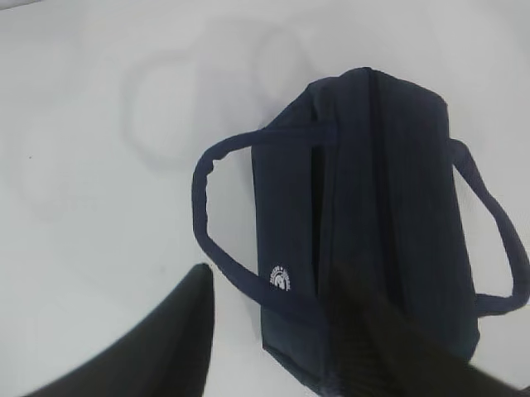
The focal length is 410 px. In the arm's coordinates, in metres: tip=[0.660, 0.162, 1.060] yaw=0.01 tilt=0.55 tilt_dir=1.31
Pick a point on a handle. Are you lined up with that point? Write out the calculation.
Handle: at (522, 287)
Where the gripper would land: (220, 267)
Gap right in the image ≈ 0.328 m
Gap up in the image ≈ -0.020 m
Image right, in the arm's axes = (cos(yaw), sin(yaw)) = (cos(0.01), sin(0.01)) = (1.000, 0.010)
Image up, in the arm's axes = (-sin(yaw), cos(yaw)) = (-0.010, 1.000)
Move = gap right × image right + gap up × image up = 0.328 × (1.000, 0.010) + (-0.020) × (-0.010, 1.000) = (0.328, -0.017) m
Target = tip + move = (0.660, 0.162) + (0.328, -0.017) = (0.988, 0.145) m
Length of the move = √(0.328² + (-0.017)²) = 0.328 m
Lined up (within 0.02 m)? 0.328 ≥ 0.02, so no
